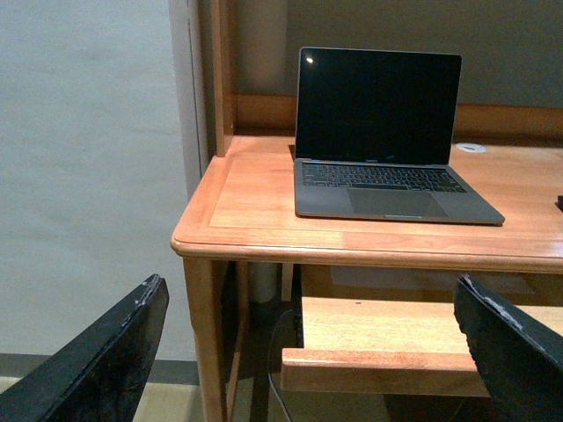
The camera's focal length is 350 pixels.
Along the optical axis, the spot at (54, 252) is offset behind the spot at (496, 246) by 35.6cm.
Between the spot at (216, 143) and the spot at (241, 105), the greater distance from the camera belongs to the spot at (241, 105).
The actual distance between the spot at (216, 143) and the spot at (496, 246) is close to 47.1cm.
The picture puts the spot at (236, 15) at a depth of 72.3cm.
Measured from the camera, the closer of the spot at (500, 146) and the spot at (338, 251) is the spot at (338, 251).
